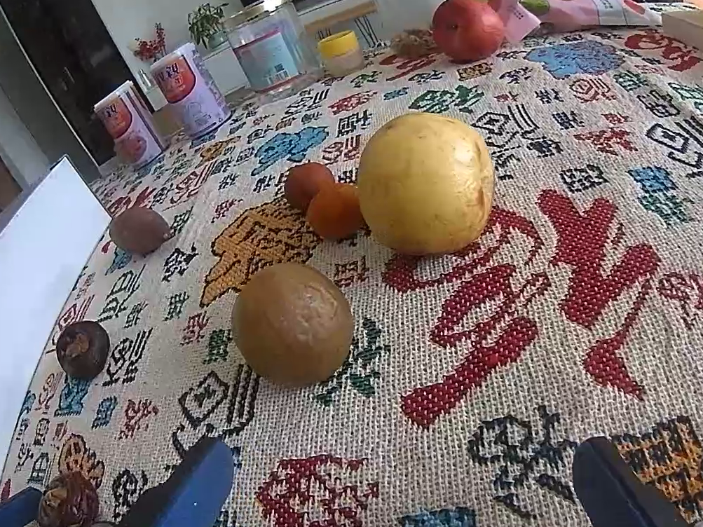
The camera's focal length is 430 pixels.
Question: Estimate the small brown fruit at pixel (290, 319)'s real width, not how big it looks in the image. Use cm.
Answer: 4.7 cm

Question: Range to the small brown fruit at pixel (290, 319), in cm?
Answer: 14.9 cm

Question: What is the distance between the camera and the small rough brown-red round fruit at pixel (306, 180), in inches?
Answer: 9.5 in

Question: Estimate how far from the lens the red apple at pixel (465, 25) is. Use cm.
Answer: 31.8 cm

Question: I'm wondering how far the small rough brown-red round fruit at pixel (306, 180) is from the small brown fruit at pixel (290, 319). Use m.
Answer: 0.125 m

